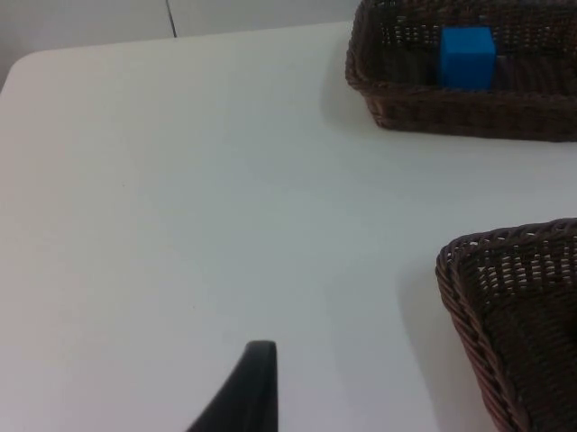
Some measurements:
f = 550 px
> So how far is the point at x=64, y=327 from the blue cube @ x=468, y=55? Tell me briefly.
Roughly 465 mm in a straight line.
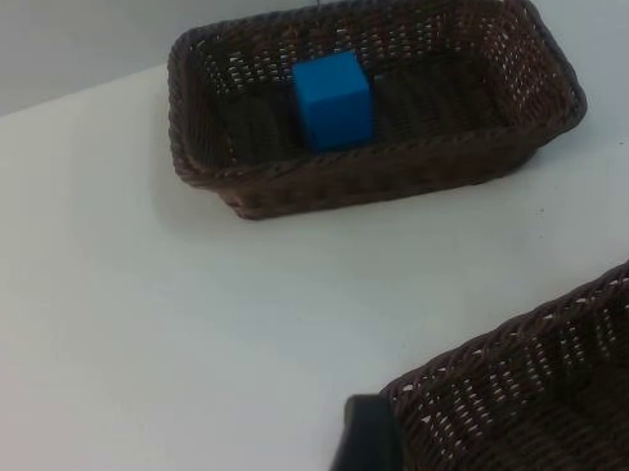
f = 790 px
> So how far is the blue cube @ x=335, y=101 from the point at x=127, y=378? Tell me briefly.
Roughly 247 mm in a straight line.
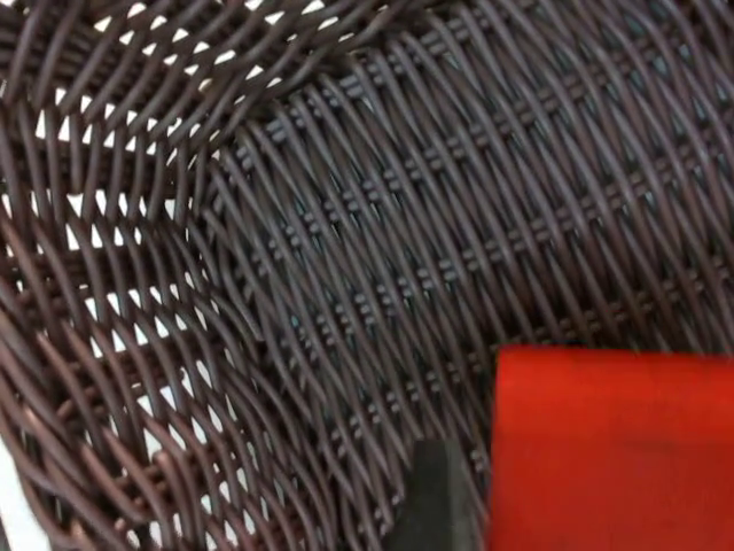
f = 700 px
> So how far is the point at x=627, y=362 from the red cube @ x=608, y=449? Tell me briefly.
Roughly 17 mm in a straight line.
